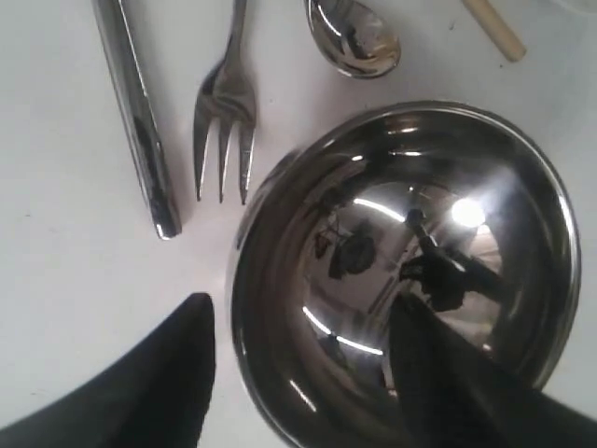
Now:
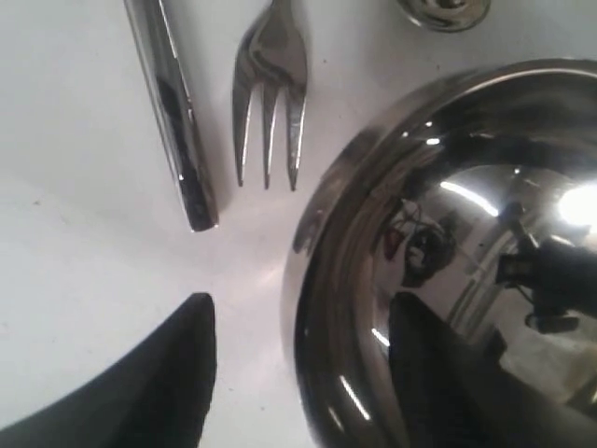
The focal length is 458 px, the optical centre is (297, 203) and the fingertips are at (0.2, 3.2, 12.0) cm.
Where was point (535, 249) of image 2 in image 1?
[436, 248]
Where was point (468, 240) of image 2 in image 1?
[384, 242]
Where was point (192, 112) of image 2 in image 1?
[160, 144]
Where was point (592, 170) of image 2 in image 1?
[470, 186]
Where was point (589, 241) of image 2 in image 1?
[477, 240]
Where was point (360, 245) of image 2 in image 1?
[294, 244]
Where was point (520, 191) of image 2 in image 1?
[419, 202]
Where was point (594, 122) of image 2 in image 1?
[468, 149]
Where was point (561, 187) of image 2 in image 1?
[448, 198]
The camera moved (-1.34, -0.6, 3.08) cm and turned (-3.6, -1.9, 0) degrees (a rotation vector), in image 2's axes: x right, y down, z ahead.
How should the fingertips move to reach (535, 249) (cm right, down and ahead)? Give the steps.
Same point in image 1: (436, 248)
Lens distortion: small
Without the rotation = (436, 248) rotated by (3.6, 1.9, 0) degrees = (452, 219)
Parallax in x = 452 - 535 = -83 px
Pixels from centre = 452 - 297 = 155 px
Depth = (focal length · move right - pixels from centre · move ahead) / parallax = (458 · (-1.34) - 155 · 3.08) / (-83) = (-613.72 - 477.4) / (-83) = -1091.12 / (-83) = 13.1 cm
Right of the camera = (x - centre x) · depth / focal length = (535 - 297) · 13.1 / 458 = 6.8 cm
Down from the camera = (y - centre y) · depth / focal length = (249 - 203) · 13.1 / 458 = 1.3 cm
From the fingertips = (right, down, depth) - fingertips = (6.8, 1.3, 13.1) - (0.2, 3.2, 12.0) = (6.6, -1.9, 1.1) cm
If I closed now, would that point be between the fingertips? no
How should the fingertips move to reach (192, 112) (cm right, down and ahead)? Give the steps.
Same point in image 1: (160, 144)
Lens distortion: small
Without the rotation = (160, 144) rotated by (3.6, 1.9, 0) degrees = (175, 115)
Parallax in x = 175 - 192 = -17 px
Pixels from centre = 175 - 297 = -122 px
Depth = (focal length · move right - pixels from centre · move ahead) / parallax = (458 · (-1.34) - (-122) · 3.08) / (-17) = (-613.72 - (-375.76)) / (-17) = -237.96 / (-17) = 14.0 cm
Right of the camera = (x - centre x) · depth / focal length = (192 - 297) · 14.0 / 458 = -3.2 cm
Down from the camera = (y - centre y) · depth / focal length = (112 - 203) · 14.0 / 458 = -2.8 cm
From the fingertips = (right, down, depth) - fingertips = (-3.2, -2.8, 14.0) - (0.2, 3.2, 12.0) = (-3.4, -6.0, 2.0) cm
If I closed now, would that point be between the fingertips? no
